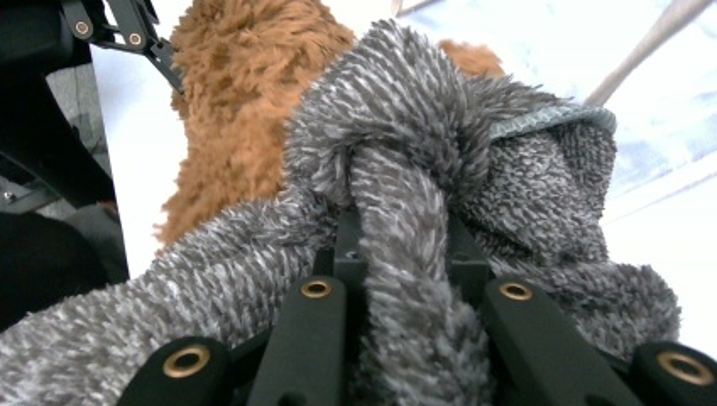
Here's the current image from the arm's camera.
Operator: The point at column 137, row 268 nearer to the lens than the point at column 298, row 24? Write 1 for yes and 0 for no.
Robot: 0
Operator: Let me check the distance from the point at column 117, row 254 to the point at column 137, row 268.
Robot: Approximately 0.119m
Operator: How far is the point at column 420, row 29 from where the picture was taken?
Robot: Approximately 0.319m
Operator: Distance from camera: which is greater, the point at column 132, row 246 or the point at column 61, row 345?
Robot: The point at column 132, row 246
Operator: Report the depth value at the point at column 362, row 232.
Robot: Approximately 0.084m
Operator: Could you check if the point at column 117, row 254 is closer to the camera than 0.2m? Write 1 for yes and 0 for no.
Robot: 0
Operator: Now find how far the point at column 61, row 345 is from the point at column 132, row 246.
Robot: Approximately 0.209m
